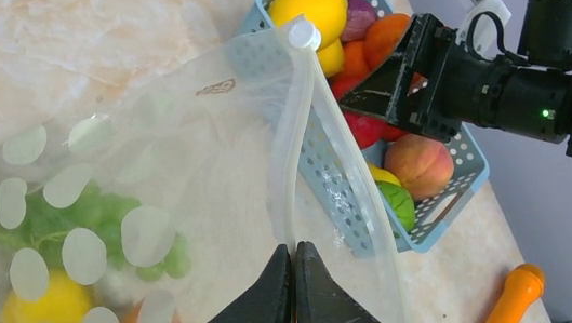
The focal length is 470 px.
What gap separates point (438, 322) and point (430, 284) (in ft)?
0.148

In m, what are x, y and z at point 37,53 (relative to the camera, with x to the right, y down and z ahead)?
(-0.202, -0.087, 0.388)

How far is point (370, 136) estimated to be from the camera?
0.511m

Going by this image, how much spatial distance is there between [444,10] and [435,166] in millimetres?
404

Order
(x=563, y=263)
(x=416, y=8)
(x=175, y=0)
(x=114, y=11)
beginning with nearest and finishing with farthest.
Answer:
(x=114, y=11), (x=175, y=0), (x=563, y=263), (x=416, y=8)

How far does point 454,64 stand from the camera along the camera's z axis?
40.4 centimetres

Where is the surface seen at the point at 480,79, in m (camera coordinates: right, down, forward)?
(0.159, -0.067, 0.381)

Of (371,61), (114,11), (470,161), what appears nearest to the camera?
(114,11)

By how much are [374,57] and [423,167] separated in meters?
0.137

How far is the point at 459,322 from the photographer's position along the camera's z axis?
1.833 feet

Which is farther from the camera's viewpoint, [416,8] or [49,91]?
[416,8]

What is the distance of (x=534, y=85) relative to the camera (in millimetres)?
351

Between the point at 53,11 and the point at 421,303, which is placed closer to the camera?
the point at 53,11

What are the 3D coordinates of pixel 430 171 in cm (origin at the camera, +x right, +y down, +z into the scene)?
(16.7, 1.2, 53.6)

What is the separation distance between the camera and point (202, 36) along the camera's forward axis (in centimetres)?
49.8

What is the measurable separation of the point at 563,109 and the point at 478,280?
1.125ft

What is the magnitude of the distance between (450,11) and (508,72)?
495mm

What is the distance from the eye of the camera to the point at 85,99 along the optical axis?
39.6 centimetres

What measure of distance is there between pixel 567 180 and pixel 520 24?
253 millimetres

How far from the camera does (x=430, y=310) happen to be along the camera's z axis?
1.767 ft

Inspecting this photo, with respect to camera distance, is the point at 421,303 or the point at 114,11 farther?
the point at 421,303

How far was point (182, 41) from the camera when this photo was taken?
1.571 ft

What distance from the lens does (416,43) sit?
42.0 centimetres
